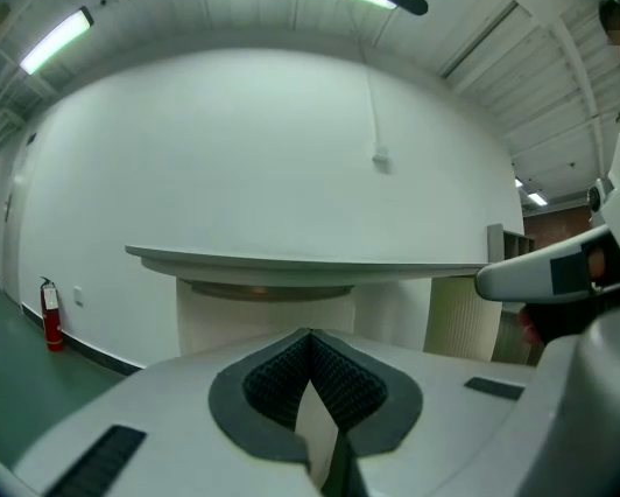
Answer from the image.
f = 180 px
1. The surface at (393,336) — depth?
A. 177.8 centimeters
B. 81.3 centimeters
B. 81.3 centimeters
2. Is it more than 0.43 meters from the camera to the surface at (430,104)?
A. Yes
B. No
A. Yes
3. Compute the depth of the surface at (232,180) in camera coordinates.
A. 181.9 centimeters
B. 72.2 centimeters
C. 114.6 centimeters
B. 72.2 centimeters
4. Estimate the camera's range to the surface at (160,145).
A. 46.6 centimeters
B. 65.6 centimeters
B. 65.6 centimeters
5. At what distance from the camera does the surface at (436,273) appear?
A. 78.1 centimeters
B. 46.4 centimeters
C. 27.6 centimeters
C. 27.6 centimeters
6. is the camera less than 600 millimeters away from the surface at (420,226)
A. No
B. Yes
A. No
